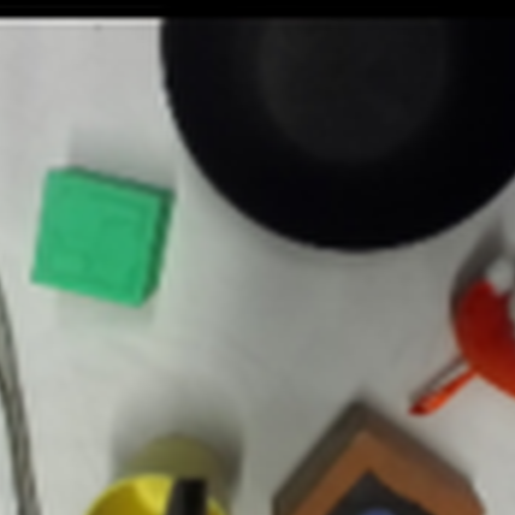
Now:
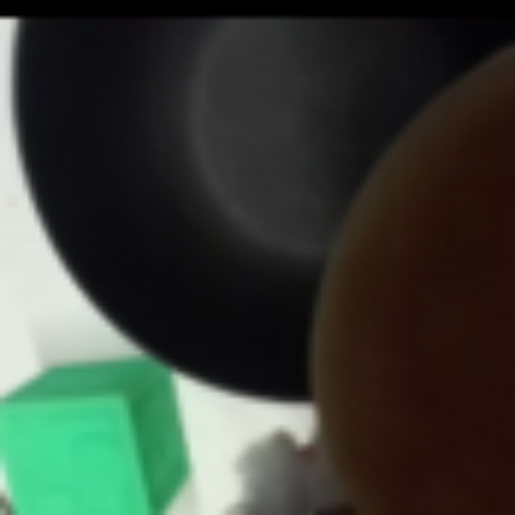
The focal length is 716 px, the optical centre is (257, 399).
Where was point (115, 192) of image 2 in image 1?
[200, 50]
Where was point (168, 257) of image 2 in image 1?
[219, 113]
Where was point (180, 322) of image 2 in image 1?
[219, 160]
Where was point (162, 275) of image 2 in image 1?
[213, 123]
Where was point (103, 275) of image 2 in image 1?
[182, 103]
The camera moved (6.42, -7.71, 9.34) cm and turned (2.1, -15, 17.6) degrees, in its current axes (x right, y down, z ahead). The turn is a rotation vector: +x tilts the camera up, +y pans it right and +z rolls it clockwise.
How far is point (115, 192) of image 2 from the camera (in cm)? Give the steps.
In image 1: (200, 50)
Lens distortion: small
Corrected for the turn = (200, 50) rotated by (-2.1, 15, -17.6) degrees = (288, 88)
Shift in x = 288 - 115 = 173 px
Pixels from centre = 288 - 257 = 31 px
Depth = (focal length * move right - pixels from centre * move ahead) / shift = (716 * 6.42 - 31 * 9.34) / 173 = (4596.72 - 289.54) / 173 = 4307.18 / 173 = 24.9 cm
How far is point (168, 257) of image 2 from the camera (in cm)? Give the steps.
In image 1: (219, 113)
Lens distortion: small
Corrected for the turn = (219, 113) rotated by (-2.1, 15, -17.6) degrees = (324, 137)
Shift in x = 324 - 168 = 156 px
Pixels from centre = 324 - 257 = 67 px
Depth = (focal length * move right - pixels from centre * move ahead) / shift = (716 * 6.42 - 67 * 9.34) / 156 = (4596.72 - 625.78) / 156 = 3970.94 / 156 = 25.5 cm
